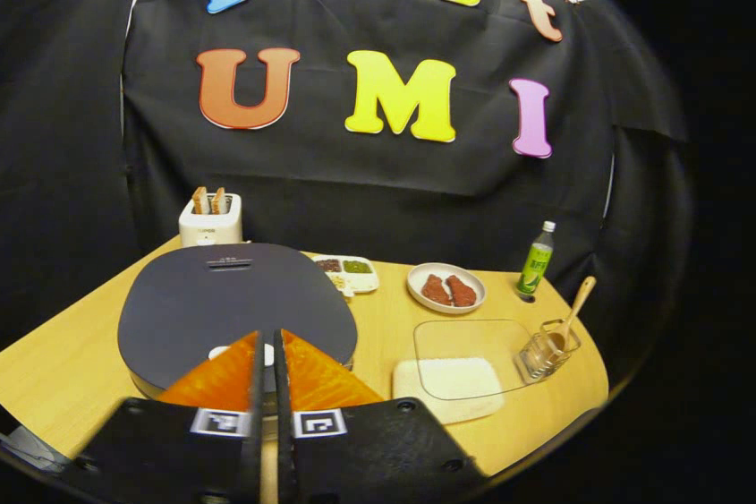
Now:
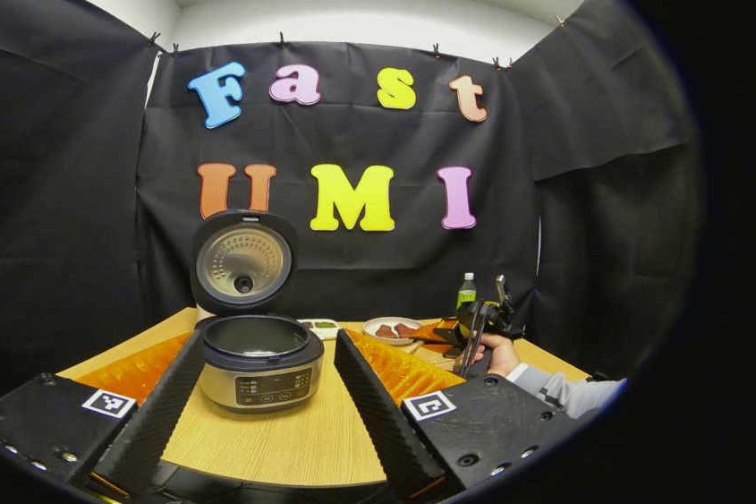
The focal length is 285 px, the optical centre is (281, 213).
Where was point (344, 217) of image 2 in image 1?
[391, 118]
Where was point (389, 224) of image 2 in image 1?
[448, 134]
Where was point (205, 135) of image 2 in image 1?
[207, 22]
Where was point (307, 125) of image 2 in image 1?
[341, 7]
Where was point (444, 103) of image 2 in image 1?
[513, 11]
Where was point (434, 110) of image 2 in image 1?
[502, 15]
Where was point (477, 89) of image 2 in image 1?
[548, 10]
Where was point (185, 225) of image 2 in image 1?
[182, 125]
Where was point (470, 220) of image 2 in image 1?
[545, 149]
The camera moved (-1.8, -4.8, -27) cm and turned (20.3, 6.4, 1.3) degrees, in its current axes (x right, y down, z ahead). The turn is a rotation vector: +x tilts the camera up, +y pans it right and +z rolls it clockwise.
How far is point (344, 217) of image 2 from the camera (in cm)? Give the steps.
Same point in image 1: (391, 118)
Lens distortion: too large to triangulate
Estimated depth: about 116.2 cm
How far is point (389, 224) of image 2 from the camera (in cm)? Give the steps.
Same point in image 1: (448, 134)
Lens distortion: too large to triangulate
Estimated depth: about 113.9 cm
